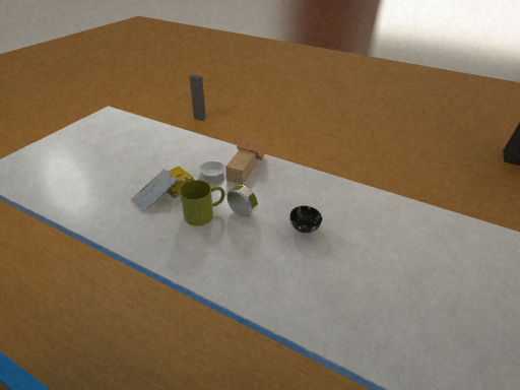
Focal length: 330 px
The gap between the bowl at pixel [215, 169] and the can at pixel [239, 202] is 11.9 cm.
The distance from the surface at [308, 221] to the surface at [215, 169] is 35.5 cm.
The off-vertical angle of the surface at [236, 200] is 0°.
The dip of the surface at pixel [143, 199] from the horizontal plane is 23°.
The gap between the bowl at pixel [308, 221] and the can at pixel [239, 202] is 8.8 cm.
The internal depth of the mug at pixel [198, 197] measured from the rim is 8.7 cm.
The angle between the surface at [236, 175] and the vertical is 1°.
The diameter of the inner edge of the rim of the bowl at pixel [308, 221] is 8.1 cm.
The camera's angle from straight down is 50°.
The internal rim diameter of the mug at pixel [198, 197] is 7.7 cm.
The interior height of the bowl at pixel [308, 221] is 3.5 cm.
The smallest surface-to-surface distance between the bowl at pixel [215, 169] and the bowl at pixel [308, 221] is 27.0 cm.
